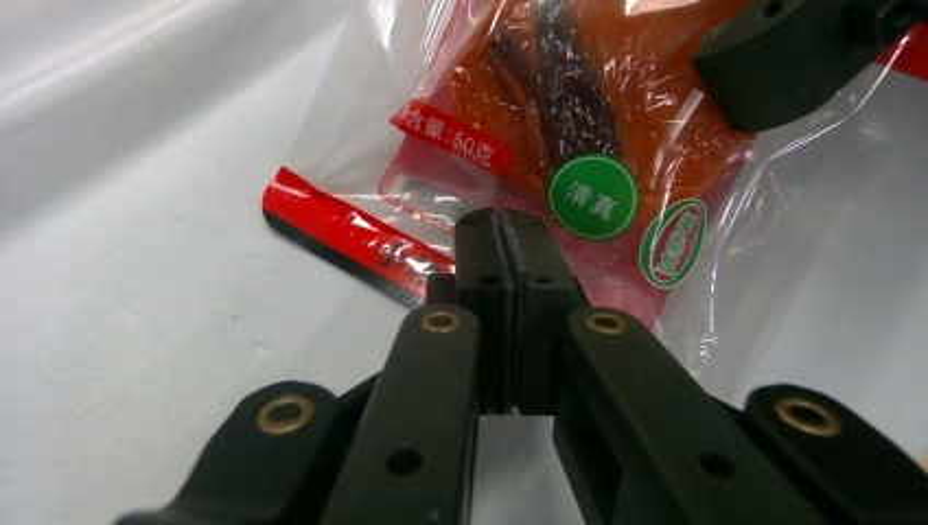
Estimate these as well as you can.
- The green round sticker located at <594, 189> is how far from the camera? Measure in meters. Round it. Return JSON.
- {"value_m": 0.10}
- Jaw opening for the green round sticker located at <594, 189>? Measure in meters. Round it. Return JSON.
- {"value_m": 0.02}
